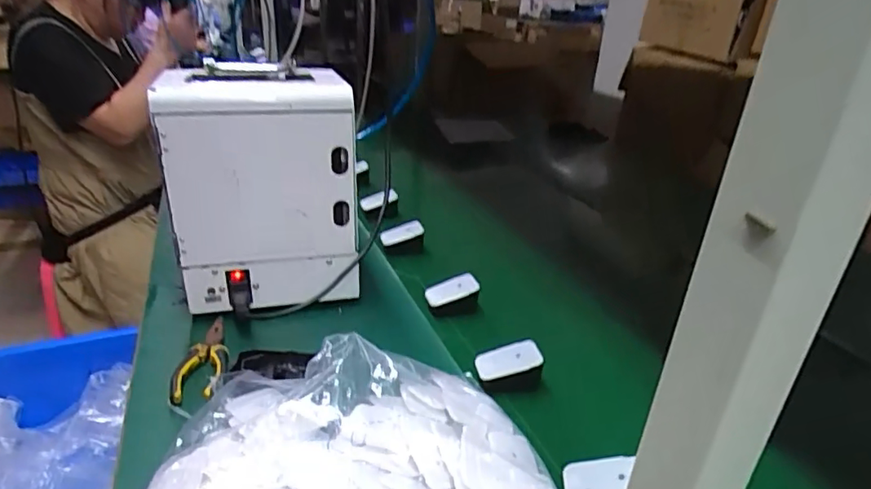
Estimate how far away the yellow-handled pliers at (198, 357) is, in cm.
62.1
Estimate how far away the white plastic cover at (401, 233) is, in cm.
92.1
